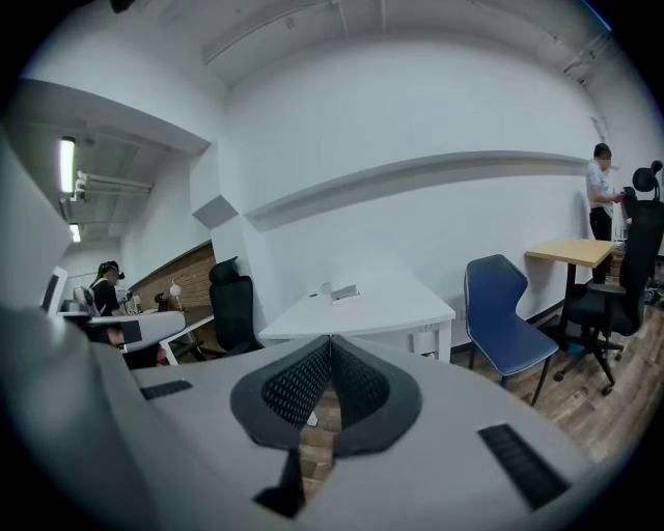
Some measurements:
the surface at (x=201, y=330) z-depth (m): 1.618
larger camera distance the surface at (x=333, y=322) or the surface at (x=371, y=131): surface at (x=371, y=131)
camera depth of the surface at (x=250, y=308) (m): 0.896
